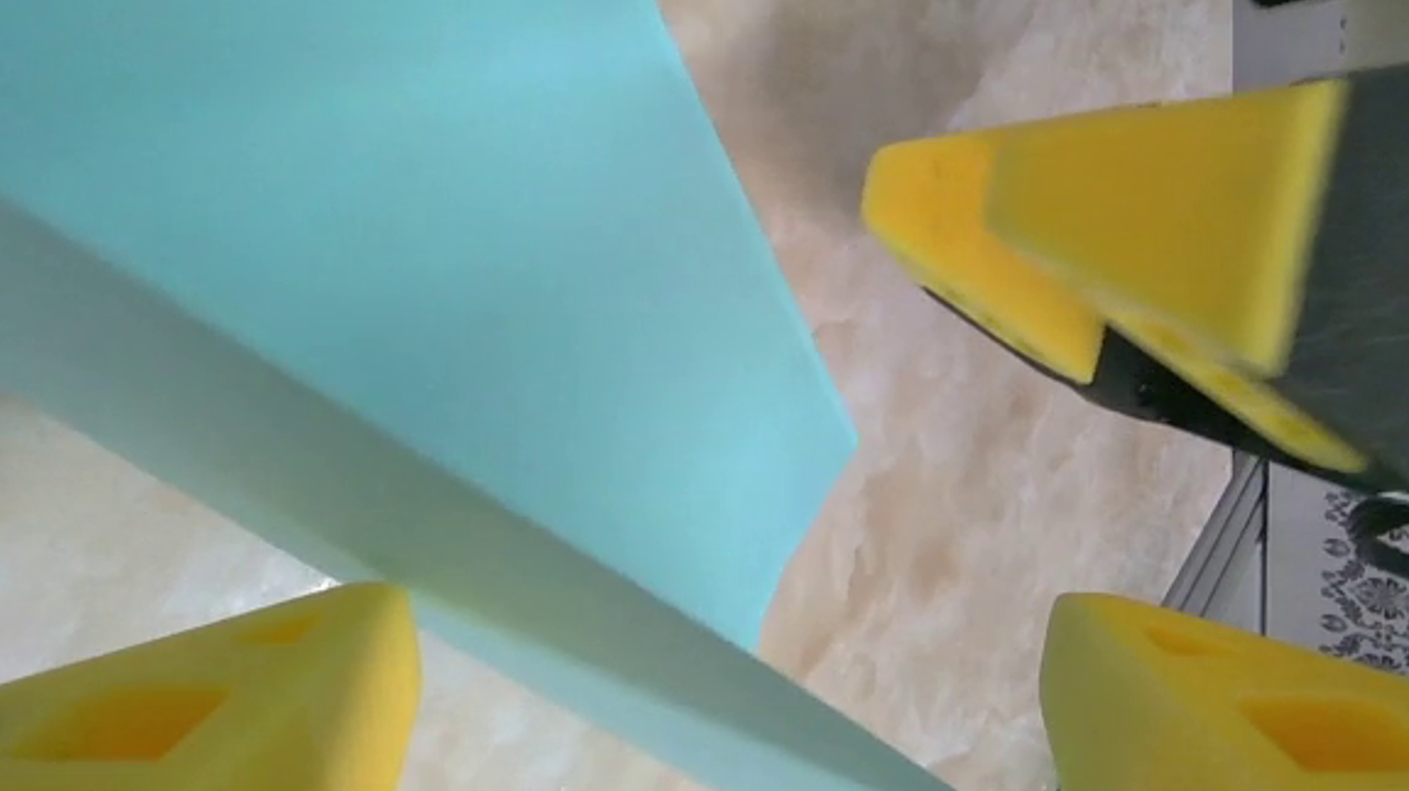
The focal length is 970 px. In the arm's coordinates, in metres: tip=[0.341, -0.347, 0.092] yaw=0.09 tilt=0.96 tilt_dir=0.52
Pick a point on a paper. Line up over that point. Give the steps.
Paper: at (317, 52)
Spot straight below the gripper: (326, 481)
Offset right in the image ≈ 0.001 m
Offset up in the image ≈ 0.061 m
Image right, in the arm's axes = (cos(yaw), sin(yaw)) = (cos(0.09), sin(0.09)) = (0.996, 0.090)
Image up, in the arm's axes = (-sin(yaw), cos(yaw)) = (-0.090, 0.996)
Move = offset right * image right + offset up * image up = 0.001 * (0.996, 0.090) + 0.061 * (-0.090, 0.996) = (-0.004, 0.061) m
Target = tip + move = (0.341, -0.347) + (-0.004, 0.061) = (0.337, -0.286) m
Length of the move = sqrt((-0.004)^2 + 0.061^2) = 0.061 m
Already lined up (within 0.02 m)? 0.061 >= 0.02, so no
